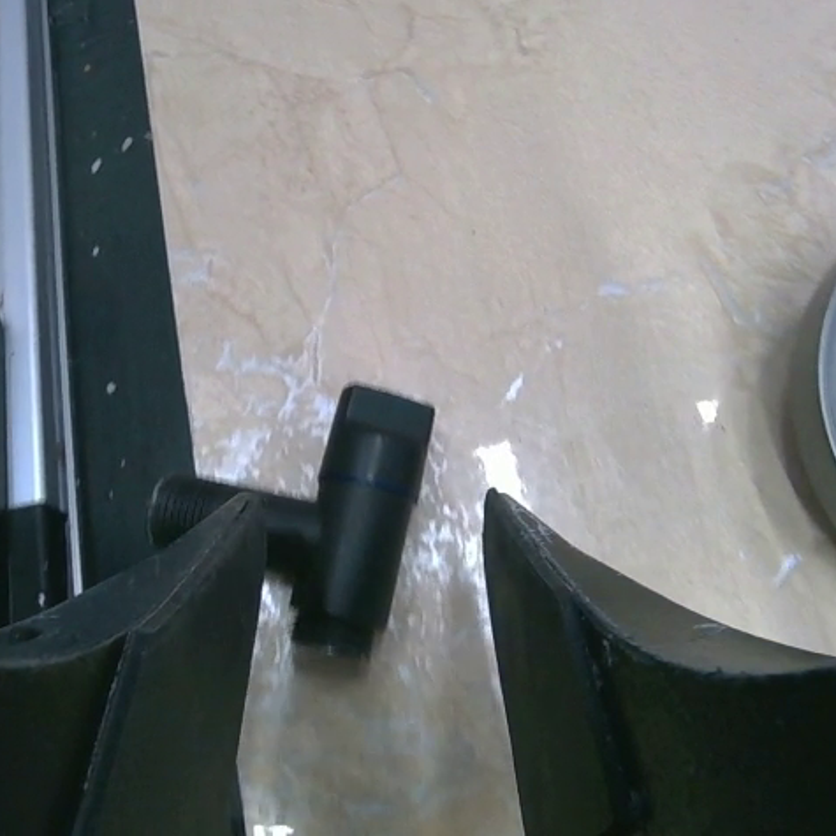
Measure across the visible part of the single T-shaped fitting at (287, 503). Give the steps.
True size ≈ 6.1 cm
Endpoints: (175, 475), (405, 533)
Apparent size = √((405 − 175)² + (533 − 475)²) = 237 px
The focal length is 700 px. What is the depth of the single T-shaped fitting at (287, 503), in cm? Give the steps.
Depth = focal length × true size / apparent size = 700 × 6.1 / 237 = 18.0 cm
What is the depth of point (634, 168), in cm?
21.8
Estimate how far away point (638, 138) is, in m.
0.222
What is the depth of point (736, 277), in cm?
20.2
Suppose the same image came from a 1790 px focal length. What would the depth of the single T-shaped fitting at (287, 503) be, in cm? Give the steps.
Depth = focal length × true size / apparent size = 1790 × 6.1 / 237 = 46.1 cm
